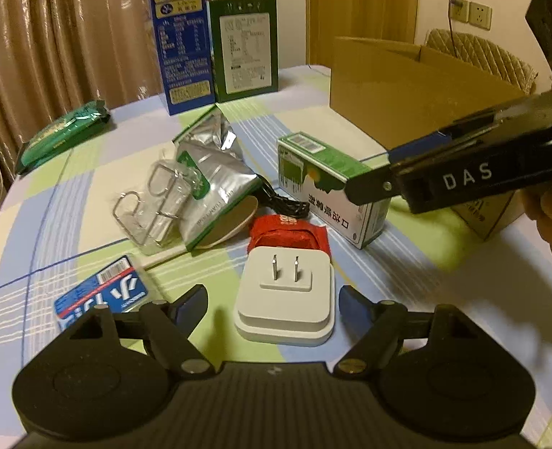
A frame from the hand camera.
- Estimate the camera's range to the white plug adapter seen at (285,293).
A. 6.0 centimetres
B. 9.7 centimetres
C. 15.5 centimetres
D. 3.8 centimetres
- C
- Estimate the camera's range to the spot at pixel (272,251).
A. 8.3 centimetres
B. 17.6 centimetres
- B
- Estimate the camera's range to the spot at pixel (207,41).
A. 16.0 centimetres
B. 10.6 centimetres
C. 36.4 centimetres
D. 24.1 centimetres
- C
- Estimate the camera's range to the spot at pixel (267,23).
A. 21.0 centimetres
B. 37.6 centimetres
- B
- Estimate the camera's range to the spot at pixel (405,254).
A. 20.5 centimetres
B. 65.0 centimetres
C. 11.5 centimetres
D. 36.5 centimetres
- A
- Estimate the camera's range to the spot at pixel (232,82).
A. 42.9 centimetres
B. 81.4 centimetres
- A
